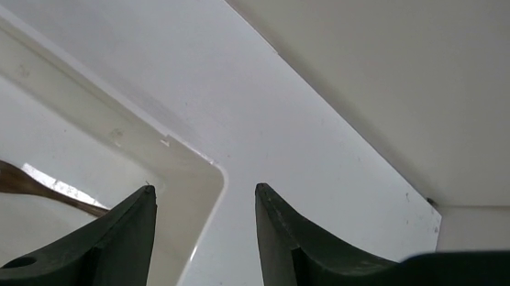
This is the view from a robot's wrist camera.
<question>If the copper fork located at (5, 179) had to be moved to sit on the centre marker, should it go right or left?</question>
<answer>Right</answer>
<question>Starting at the middle of the photo, does the path to the copper fork located at (5, 179) head away from or towards the left border?</question>
<answer>Towards</answer>
